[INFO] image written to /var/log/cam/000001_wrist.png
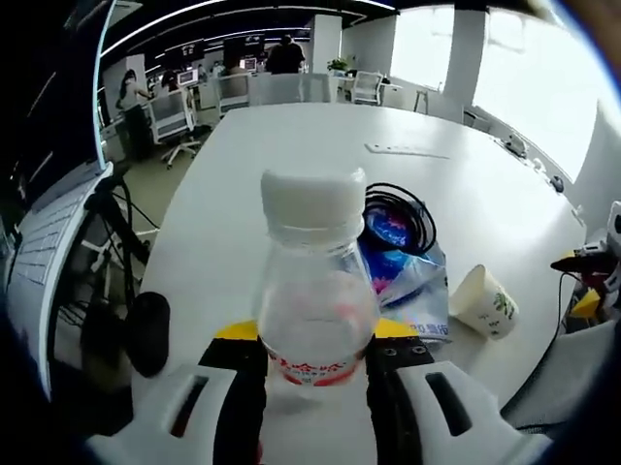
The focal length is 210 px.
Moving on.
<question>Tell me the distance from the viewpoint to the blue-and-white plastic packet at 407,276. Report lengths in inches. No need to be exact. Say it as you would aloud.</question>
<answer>seven inches</answer>
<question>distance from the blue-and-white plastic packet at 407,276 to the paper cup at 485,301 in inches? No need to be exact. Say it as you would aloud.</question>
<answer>four inches</answer>
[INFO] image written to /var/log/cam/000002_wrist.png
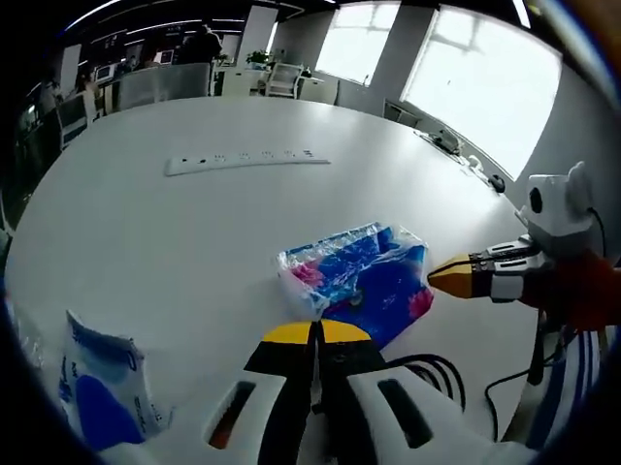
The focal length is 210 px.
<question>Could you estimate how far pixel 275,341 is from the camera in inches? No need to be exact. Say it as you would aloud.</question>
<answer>three inches</answer>
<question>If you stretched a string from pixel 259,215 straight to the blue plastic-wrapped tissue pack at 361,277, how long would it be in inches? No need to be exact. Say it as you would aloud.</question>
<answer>five inches</answer>
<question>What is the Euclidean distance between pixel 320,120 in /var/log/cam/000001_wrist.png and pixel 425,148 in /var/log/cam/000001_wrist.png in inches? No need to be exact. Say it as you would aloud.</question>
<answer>fourteen inches</answer>
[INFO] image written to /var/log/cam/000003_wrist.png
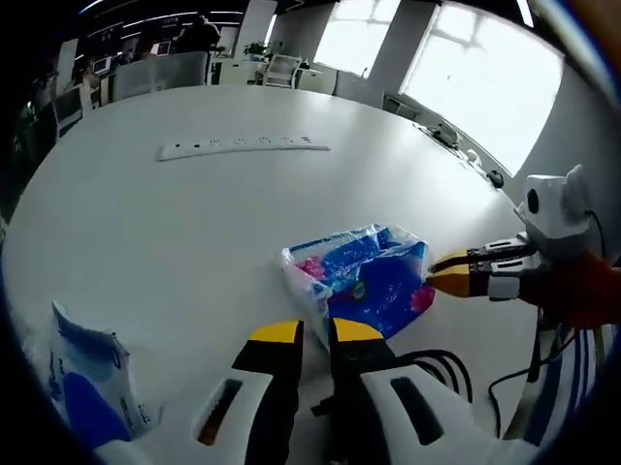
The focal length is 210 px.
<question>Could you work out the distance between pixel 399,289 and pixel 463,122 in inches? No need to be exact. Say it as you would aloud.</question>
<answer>ninety-seven inches</answer>
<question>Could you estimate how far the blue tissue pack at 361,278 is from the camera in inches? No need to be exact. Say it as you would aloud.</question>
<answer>six inches</answer>
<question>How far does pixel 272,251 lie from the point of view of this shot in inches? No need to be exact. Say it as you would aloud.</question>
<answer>seven inches</answer>
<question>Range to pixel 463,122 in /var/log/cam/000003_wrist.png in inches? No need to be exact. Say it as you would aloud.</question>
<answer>sixty-three inches</answer>
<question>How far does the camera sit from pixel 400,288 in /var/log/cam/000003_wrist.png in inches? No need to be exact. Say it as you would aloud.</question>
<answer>seven inches</answer>
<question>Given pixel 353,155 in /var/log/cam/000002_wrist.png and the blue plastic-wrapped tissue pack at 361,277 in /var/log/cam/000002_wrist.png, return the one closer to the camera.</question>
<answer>the blue plastic-wrapped tissue pack at 361,277 in /var/log/cam/000002_wrist.png</answer>
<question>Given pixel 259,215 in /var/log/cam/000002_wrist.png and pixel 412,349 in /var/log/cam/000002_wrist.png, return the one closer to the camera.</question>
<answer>pixel 412,349 in /var/log/cam/000002_wrist.png</answer>
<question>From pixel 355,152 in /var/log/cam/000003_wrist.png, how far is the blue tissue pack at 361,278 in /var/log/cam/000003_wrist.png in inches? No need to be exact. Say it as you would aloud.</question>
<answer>twelve inches</answer>
